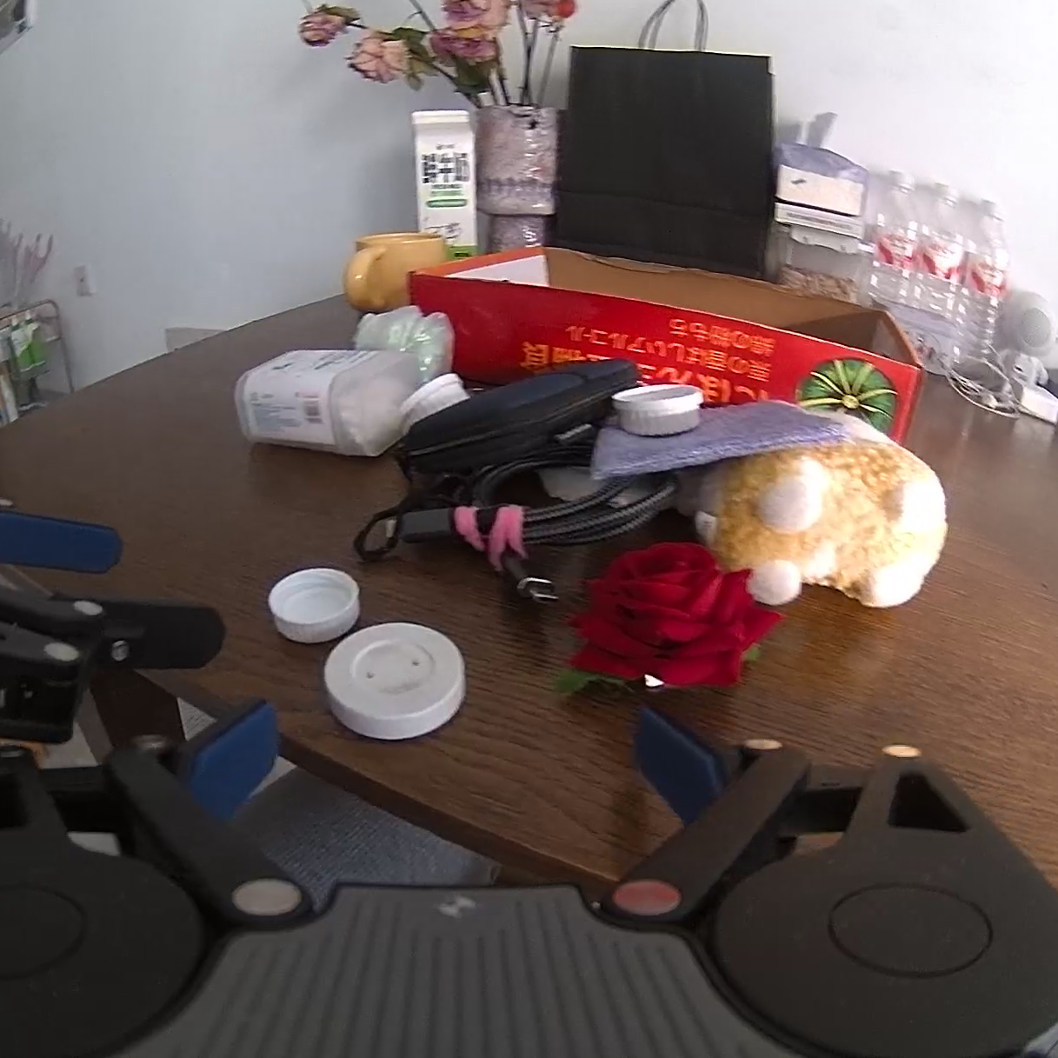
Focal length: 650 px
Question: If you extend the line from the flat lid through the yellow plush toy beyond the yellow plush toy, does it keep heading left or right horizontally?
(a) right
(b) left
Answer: a

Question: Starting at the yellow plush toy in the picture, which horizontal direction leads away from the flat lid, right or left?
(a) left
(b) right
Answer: b

